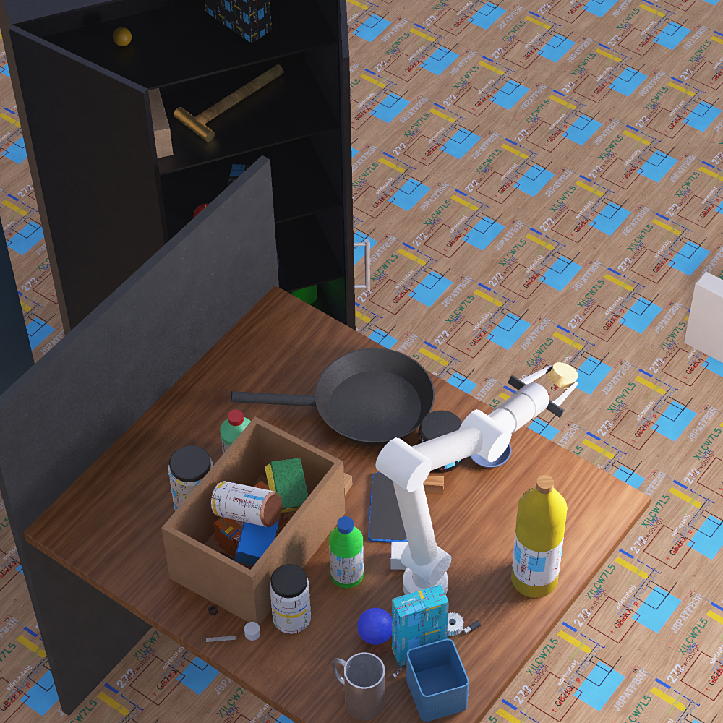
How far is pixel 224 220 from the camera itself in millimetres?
3682

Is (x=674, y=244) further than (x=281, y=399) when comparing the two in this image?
Yes

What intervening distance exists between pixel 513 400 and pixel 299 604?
0.534 metres

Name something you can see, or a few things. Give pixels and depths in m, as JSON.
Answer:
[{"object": "mug", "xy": [362, 685], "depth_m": 3.381}, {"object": "ball", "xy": [374, 626], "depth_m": 3.392}]

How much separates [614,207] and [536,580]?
74.54 inches

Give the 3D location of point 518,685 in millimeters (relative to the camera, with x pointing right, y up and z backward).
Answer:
(352, -724, -4192)

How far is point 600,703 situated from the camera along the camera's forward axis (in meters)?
4.161

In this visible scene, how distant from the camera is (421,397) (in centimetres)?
378.7

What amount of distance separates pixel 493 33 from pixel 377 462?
2.728 m

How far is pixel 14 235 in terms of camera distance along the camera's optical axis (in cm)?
507.6

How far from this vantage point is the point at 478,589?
3.511m

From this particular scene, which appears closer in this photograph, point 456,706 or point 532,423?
point 456,706

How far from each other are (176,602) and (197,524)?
5.91 inches

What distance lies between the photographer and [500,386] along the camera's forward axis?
4.728m

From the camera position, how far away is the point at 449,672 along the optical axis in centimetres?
339.8

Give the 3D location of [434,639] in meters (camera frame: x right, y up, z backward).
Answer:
(0.131, -0.501, -3.376)

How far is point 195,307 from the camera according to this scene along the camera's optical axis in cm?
375.1

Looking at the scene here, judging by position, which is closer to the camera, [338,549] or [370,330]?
[338,549]
